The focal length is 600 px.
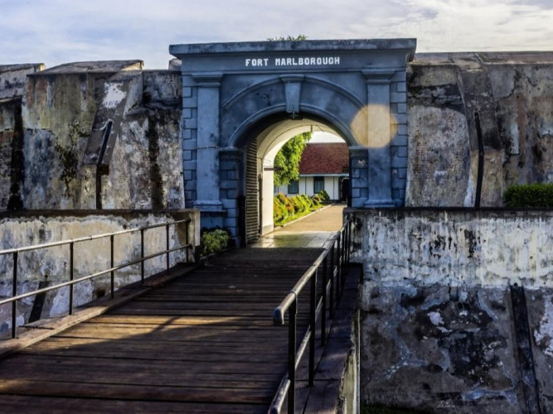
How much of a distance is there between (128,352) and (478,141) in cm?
979

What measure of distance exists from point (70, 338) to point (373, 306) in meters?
5.73

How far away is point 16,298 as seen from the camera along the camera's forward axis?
530cm

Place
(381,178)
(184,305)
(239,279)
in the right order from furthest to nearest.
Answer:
(381,178)
(239,279)
(184,305)

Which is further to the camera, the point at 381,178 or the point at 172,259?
the point at 381,178

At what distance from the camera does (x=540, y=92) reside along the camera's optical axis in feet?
44.8

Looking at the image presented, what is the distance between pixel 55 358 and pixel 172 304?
2.35 m

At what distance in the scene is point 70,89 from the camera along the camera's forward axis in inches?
585

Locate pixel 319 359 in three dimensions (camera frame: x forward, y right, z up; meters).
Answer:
(4.87, 0.35, -1.24)

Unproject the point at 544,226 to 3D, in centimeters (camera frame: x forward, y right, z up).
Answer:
(962, 430, -31)

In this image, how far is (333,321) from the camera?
6.20 m

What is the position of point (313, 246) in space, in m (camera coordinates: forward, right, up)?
(13.65, 0.85, -0.89)

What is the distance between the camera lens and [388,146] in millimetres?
13161

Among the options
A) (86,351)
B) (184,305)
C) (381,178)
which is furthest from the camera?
(381,178)

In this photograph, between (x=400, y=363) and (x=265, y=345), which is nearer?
(x=265, y=345)

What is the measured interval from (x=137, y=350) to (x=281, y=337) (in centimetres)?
133

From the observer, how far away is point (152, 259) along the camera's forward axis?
1038 centimetres

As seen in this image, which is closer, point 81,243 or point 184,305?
point 184,305

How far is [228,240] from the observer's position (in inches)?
516

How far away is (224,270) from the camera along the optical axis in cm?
987

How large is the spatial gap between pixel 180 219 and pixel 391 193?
5338 mm

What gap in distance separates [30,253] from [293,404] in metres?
8.66

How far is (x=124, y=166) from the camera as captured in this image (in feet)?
45.2
